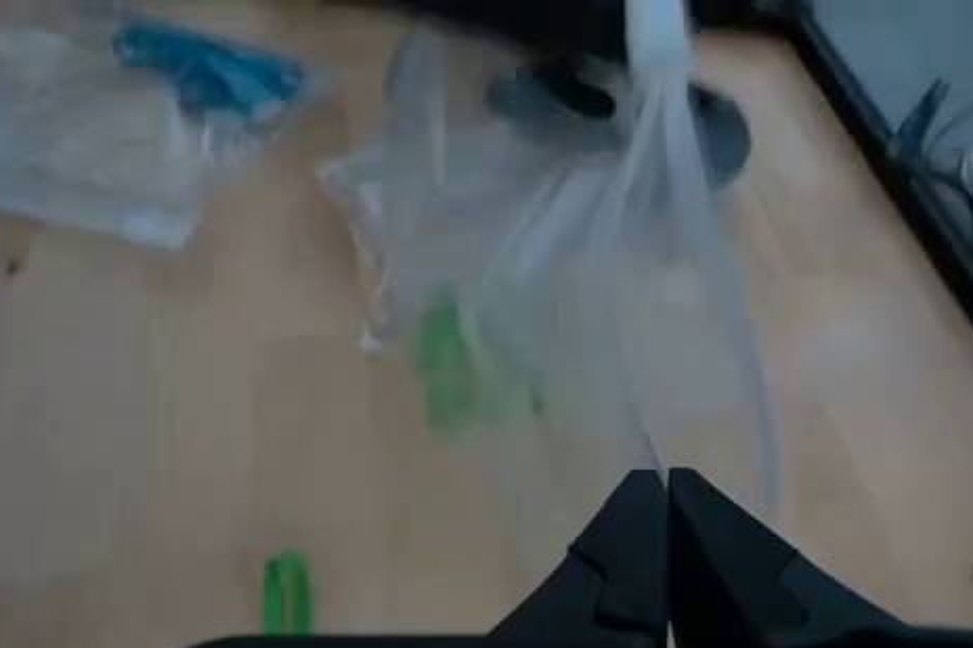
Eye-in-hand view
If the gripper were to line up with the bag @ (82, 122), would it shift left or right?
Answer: left
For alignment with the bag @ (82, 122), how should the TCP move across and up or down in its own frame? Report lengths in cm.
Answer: left by 25.1, up by 5.7
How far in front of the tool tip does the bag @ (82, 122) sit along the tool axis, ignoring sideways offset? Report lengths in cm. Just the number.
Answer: 24.6
